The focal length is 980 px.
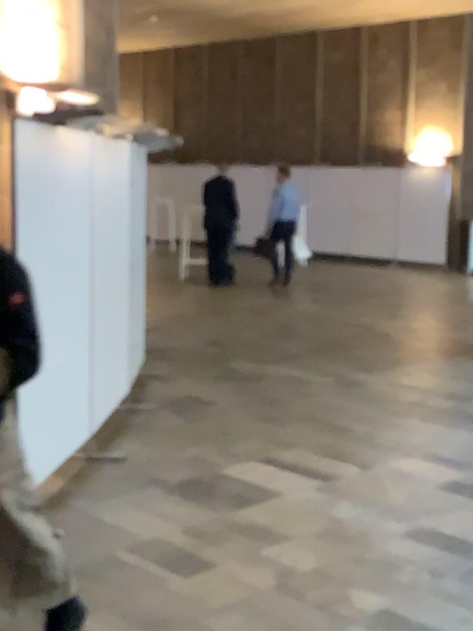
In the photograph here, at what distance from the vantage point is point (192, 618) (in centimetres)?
380

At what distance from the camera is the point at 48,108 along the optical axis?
4.87 metres

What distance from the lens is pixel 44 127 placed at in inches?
198

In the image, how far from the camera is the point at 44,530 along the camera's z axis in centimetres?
345

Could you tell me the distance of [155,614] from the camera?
3840 mm

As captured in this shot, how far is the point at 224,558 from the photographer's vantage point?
437 centimetres
